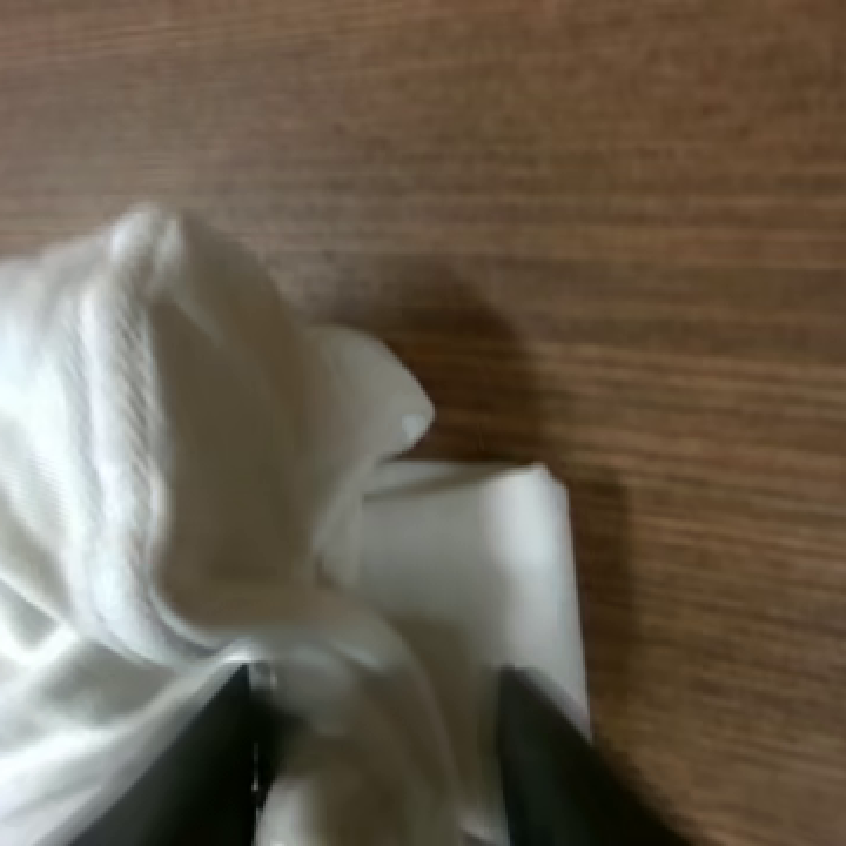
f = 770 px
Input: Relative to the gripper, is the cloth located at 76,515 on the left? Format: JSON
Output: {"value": true}
